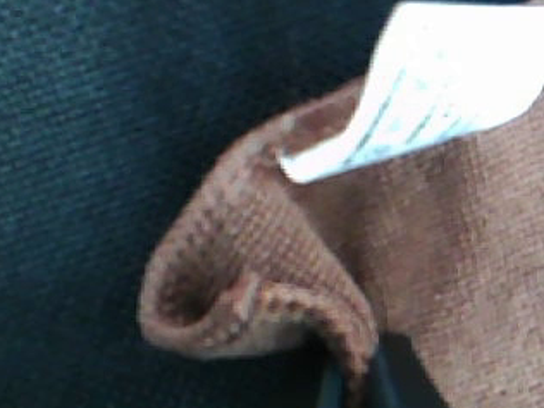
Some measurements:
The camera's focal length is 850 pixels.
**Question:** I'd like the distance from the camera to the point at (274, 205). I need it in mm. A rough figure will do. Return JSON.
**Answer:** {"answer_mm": 110}

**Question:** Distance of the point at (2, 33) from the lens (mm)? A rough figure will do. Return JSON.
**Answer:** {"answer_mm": 105}

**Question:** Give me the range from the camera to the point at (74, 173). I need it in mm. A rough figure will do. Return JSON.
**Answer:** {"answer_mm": 109}

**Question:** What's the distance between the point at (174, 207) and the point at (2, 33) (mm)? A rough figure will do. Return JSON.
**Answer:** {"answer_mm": 29}

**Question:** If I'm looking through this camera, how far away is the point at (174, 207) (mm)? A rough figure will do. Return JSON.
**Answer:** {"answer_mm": 112}

